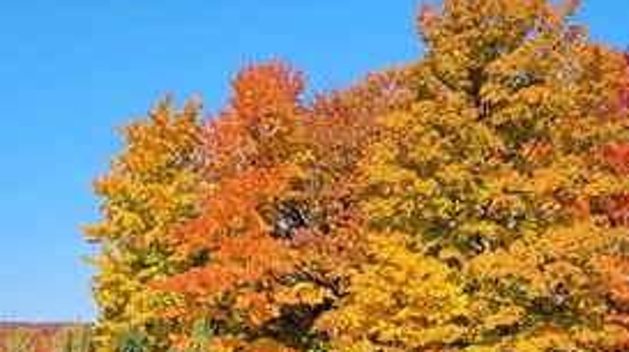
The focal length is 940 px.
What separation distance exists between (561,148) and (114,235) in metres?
18.4

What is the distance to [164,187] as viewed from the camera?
32.7m

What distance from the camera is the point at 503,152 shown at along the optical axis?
23422 mm

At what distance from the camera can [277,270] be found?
88.8ft

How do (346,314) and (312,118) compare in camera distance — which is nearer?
(346,314)

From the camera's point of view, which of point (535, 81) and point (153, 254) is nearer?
point (535, 81)

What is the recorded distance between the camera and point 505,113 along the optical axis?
2274cm

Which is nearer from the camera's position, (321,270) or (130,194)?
(321,270)

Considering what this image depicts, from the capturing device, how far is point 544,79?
912 inches

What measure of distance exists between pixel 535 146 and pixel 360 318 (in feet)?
20.0

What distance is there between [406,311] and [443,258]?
170 cm

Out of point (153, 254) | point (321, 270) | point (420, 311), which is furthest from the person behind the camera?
point (153, 254)

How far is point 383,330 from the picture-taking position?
22516 mm

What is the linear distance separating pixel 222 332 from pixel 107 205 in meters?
8.05

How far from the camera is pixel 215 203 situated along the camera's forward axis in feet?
93.8

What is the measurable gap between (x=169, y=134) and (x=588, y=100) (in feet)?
52.2

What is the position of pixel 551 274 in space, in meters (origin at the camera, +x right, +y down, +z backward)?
(5.44, 2.27, -21.60)

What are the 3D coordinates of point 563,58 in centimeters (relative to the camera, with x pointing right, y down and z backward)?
(617, -291, -2351)

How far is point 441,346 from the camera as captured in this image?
2266cm

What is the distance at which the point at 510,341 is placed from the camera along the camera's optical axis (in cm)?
2172

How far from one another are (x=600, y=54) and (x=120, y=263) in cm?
1877

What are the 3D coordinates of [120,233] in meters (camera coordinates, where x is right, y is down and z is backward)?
(-7.18, 2.14, -34.89)

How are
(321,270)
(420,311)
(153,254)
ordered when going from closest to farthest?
(420,311) → (321,270) → (153,254)
